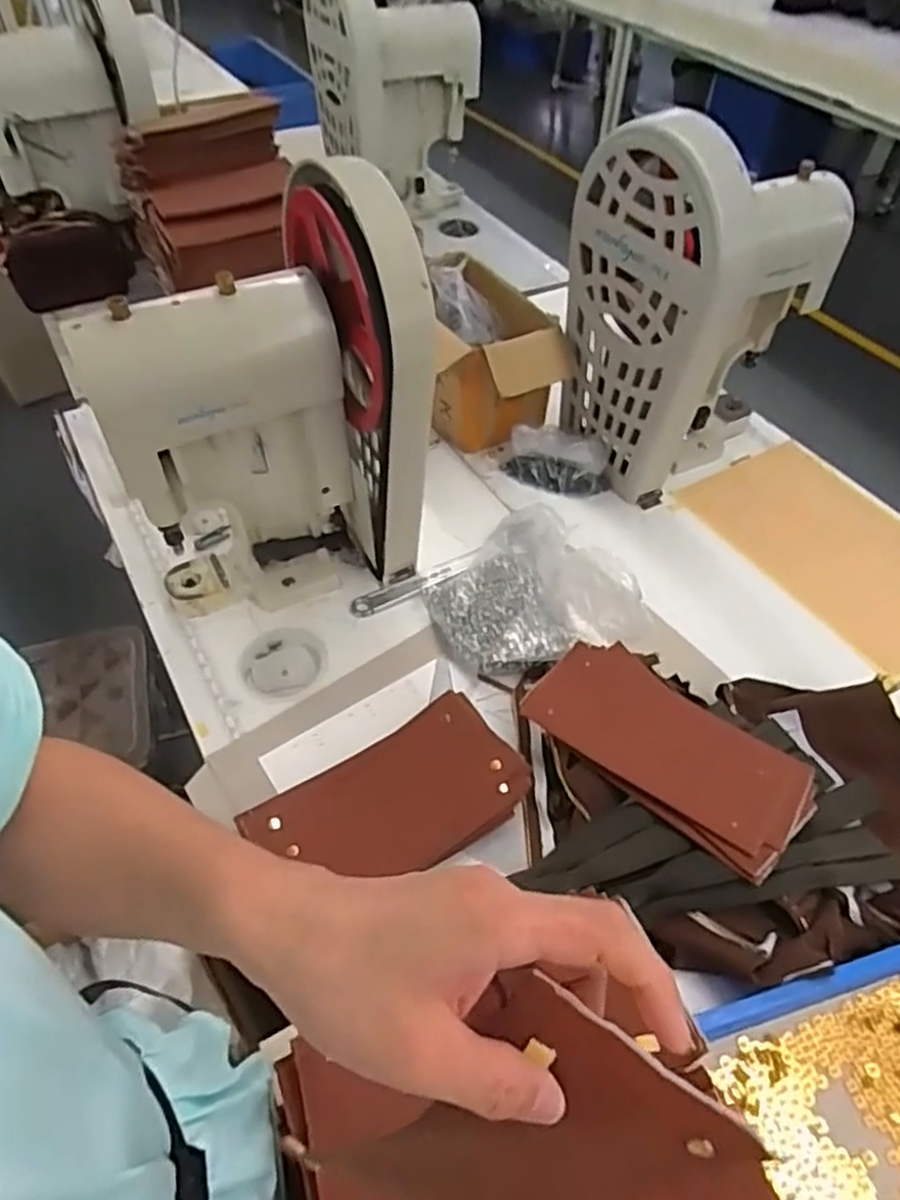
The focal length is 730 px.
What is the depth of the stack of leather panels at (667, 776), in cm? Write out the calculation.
Edge pixels: (551, 667), (793, 838)
Physical size ≈ 30.2 cm
Size in the image = √((793 - 551)² + (838 - 667)²) = 296 px
Depth = focal length · physical size / size in the image = 730 · 30.2 / 296 = 74.5 cm
